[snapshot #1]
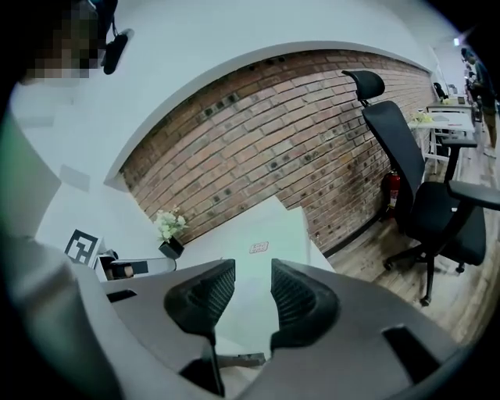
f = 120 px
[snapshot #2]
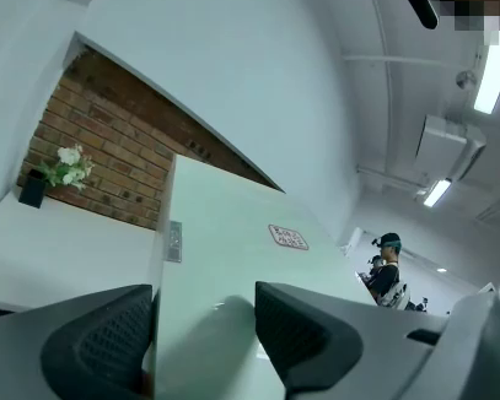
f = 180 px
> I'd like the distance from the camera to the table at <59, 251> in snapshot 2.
392 mm.
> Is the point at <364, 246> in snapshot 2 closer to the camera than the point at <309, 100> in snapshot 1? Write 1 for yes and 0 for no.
0
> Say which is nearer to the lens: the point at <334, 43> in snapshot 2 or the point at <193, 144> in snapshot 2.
The point at <193, 144> in snapshot 2.
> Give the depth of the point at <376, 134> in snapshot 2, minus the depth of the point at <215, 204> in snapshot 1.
2134 mm.
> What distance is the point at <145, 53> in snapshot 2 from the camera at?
549 mm.
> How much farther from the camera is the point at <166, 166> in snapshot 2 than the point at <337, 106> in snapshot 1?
415 mm.
